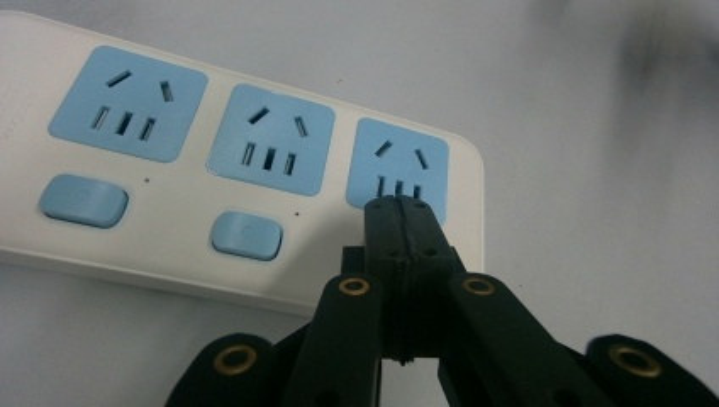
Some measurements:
1. How far away does point [574, 338] sit from the point where this was shot, in mm?
~150 millimetres.
2. From where this photo was taken, how far away is point [375, 150], in mm?
~124 millimetres.
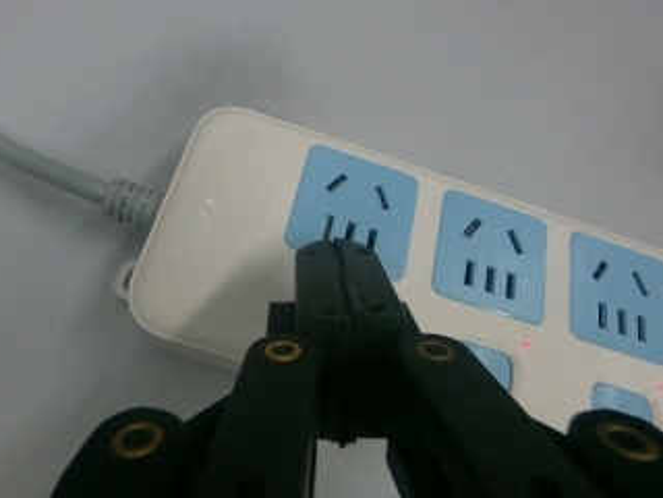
3. How far away does the strip @ [235, 218] sit from the point where this was shot, in mm?
~120 millimetres.
4. From where this photo was taken, how far away is point [400, 32], in mm?
~203 millimetres.
